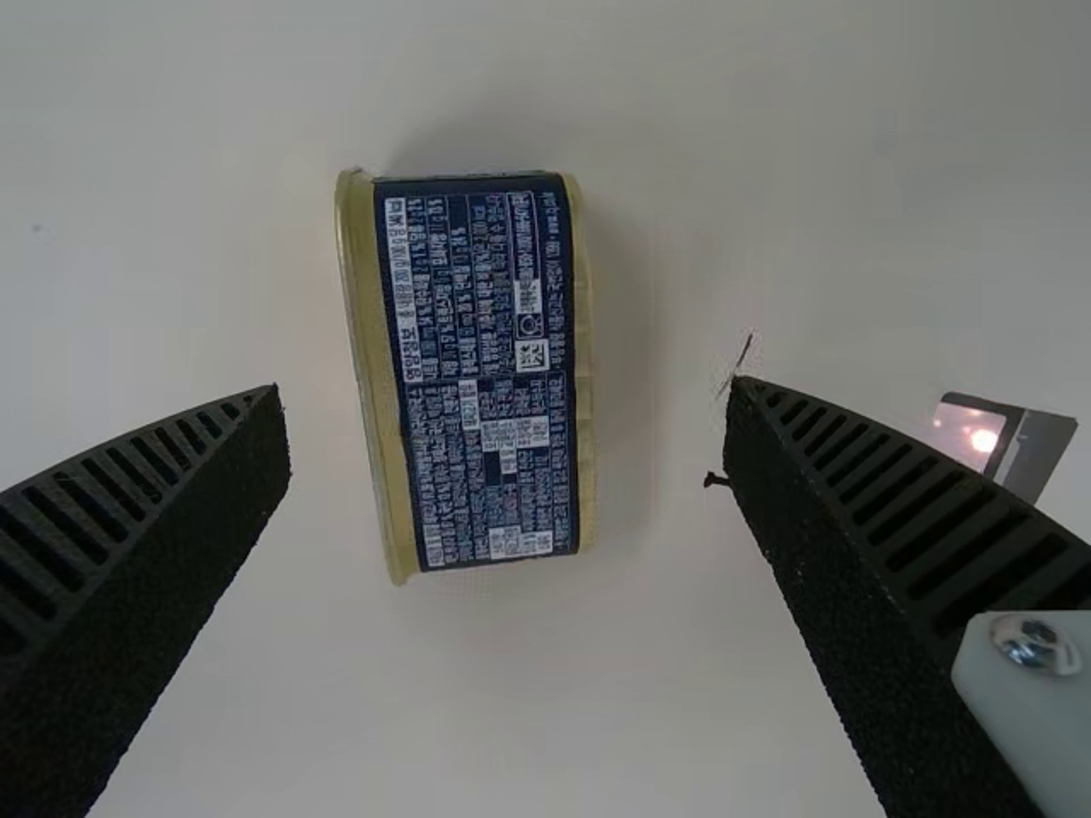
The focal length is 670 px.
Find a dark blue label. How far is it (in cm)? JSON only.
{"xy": [474, 247], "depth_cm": 13.8}
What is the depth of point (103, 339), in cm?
19.1
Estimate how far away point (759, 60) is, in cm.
17.7
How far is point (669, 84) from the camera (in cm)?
17.7
